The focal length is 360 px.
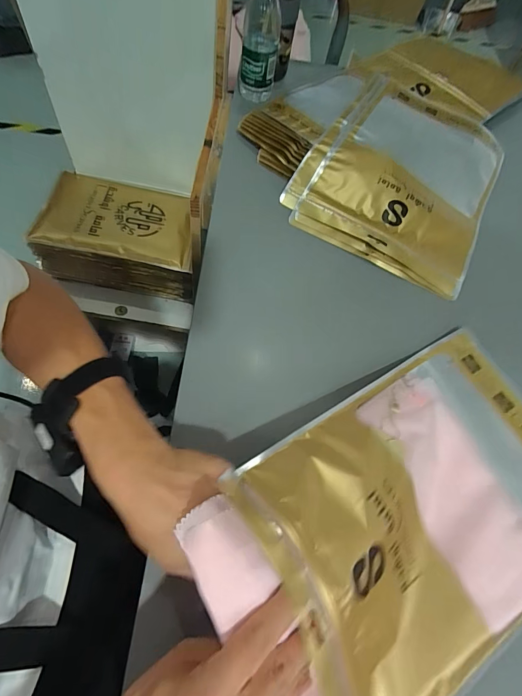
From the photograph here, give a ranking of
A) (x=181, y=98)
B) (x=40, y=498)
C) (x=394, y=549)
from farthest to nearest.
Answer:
(x=181, y=98), (x=40, y=498), (x=394, y=549)

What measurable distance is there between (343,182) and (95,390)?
434 mm

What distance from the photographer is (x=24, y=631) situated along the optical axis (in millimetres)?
326

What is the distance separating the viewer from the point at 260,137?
55.6 centimetres

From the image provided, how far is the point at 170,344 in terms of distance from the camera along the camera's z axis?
1.120m

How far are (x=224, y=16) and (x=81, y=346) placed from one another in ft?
1.787

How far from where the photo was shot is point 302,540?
0.275 m

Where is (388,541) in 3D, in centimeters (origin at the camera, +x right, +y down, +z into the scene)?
(10.3, 15.7, 30.7)

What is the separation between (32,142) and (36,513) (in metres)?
1.620

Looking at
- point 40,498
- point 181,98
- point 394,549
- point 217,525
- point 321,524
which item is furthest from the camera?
point 181,98

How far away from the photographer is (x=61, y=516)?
378 mm

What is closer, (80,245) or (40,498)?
(40,498)

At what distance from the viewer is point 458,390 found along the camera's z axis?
426 mm

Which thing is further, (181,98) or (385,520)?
(181,98)

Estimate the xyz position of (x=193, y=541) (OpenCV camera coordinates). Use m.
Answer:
(-0.049, 0.138, 0.261)

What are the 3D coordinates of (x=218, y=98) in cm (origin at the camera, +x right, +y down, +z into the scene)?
(-7.4, -43.0, 59.9)

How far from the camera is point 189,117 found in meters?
0.740

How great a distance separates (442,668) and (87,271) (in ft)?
2.740

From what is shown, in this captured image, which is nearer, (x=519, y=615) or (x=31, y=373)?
(x=31, y=373)

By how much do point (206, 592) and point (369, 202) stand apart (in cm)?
49.2

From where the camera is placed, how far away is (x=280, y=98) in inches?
22.88

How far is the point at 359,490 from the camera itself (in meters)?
0.314

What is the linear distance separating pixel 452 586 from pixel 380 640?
0.276ft
